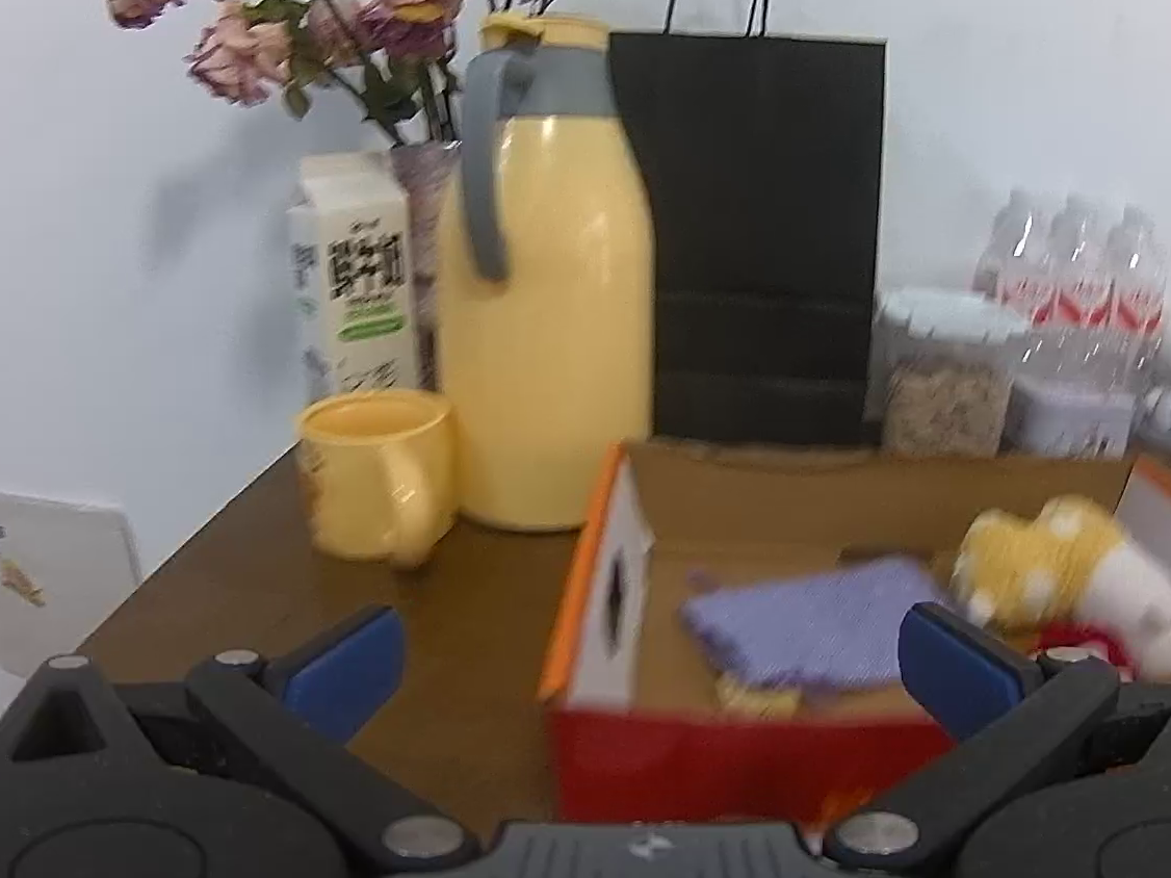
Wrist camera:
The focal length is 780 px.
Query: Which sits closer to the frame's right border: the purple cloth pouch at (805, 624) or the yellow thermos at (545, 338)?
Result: the purple cloth pouch
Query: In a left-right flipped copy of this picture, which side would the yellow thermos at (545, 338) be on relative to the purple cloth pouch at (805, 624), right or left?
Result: right
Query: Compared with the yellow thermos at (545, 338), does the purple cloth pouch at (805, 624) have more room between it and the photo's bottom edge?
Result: no
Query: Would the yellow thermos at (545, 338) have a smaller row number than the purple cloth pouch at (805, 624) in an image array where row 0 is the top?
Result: yes
